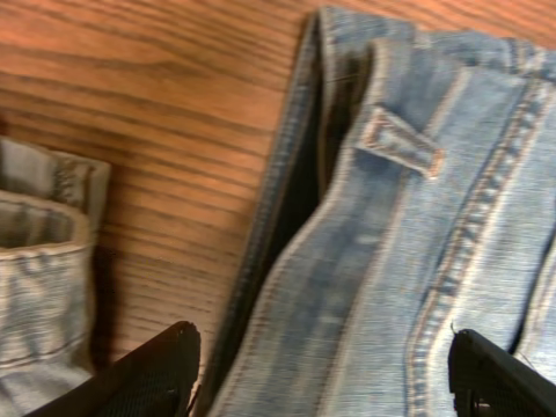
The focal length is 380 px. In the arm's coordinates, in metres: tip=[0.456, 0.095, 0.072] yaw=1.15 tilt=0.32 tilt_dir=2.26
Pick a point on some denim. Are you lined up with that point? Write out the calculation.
Denim: at (29, 187)
Going straight down, the gripper lands at: (304, 266)
Offset right in the image ≈ -0.103 m
Offset up in the image ≈ 0.034 m
Image right, in the arm's axes = (cos(yaw), sin(yaw)) = (cos(1.15), sin(1.15)) = (0.408, 0.913)
Image up, in the arm's axes = (-sin(yaw), cos(yaw)) = (-0.913, 0.408)
Move = offset right × image right + offset up × image up = -0.103 × (0.408, 0.913) + 0.034 × (-0.913, 0.408) = (-0.073, -0.080) m
Target = tip + move = (0.456, 0.095) + (-0.073, -0.080) = (0.383, 0.015) m
Distance to move = √((-0.073)² + (-0.080)²) = 0.108 m
Lined up (within 0.02 m)? 0.108 ≥ 0.02, so no
